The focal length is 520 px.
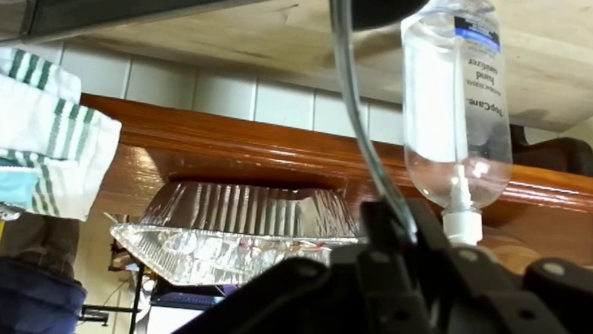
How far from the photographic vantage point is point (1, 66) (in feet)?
1.371

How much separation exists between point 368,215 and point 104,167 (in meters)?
0.401

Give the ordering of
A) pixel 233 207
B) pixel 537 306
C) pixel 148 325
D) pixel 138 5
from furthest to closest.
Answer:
1. pixel 148 325
2. pixel 233 207
3. pixel 138 5
4. pixel 537 306

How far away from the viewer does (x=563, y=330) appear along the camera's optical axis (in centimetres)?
9.2

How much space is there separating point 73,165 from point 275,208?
18.9 cm

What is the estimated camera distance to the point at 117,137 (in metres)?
0.450

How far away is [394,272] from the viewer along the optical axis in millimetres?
119

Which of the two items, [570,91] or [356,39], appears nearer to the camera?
[356,39]

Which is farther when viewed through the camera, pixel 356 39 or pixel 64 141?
pixel 356 39

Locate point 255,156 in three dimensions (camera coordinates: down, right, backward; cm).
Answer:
(-1.0, -3.9, -48.8)

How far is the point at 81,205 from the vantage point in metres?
0.616

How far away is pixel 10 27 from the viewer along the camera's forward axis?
0.580 meters

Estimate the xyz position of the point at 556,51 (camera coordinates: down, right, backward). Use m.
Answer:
(-0.126, 0.283, -0.566)

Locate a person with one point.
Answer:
(30, 315)

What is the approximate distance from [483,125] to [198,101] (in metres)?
0.379

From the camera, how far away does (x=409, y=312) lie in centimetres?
9.7

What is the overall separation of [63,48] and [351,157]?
39.3 centimetres

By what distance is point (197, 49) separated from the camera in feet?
1.970
